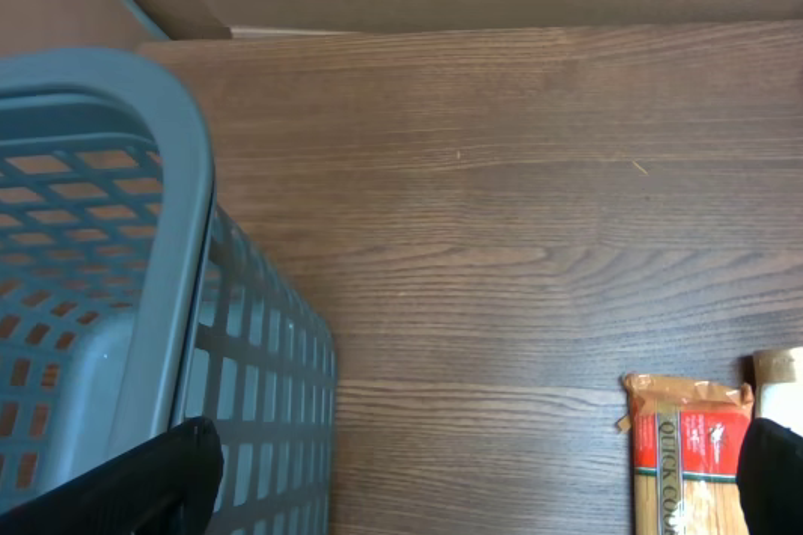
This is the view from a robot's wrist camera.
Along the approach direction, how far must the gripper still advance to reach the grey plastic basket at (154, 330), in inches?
2.1

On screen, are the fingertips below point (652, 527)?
no

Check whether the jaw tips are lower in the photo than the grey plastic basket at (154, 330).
yes

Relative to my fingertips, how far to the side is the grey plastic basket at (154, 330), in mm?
left by 96

